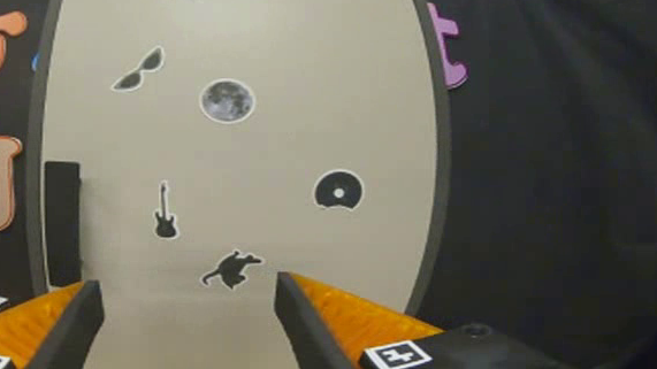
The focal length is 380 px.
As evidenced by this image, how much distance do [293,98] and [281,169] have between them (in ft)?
0.259

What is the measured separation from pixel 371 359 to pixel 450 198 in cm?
86.1

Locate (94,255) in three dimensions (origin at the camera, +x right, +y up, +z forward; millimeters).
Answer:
(-219, -86, 309)

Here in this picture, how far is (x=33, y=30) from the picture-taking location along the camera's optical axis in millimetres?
661

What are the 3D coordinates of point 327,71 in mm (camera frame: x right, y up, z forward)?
(4, 126, 362)

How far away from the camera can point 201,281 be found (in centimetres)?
33.8

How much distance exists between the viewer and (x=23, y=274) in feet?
2.224

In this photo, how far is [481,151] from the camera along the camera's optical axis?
910 mm

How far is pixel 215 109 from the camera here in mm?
334

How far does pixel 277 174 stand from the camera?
35.1 cm

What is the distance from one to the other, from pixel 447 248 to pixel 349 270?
2.031 feet

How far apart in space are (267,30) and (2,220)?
0.827 metres

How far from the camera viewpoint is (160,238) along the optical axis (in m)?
0.325

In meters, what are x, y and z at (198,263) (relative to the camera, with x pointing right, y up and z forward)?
(-0.118, -0.088, 0.336)

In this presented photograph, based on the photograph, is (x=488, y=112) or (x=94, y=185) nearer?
(x=94, y=185)

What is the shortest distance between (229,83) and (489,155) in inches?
30.59

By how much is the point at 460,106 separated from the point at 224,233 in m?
0.749

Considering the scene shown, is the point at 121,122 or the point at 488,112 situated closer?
the point at 121,122

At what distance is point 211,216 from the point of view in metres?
0.336

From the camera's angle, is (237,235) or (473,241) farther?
(473,241)

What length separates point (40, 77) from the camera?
287 mm
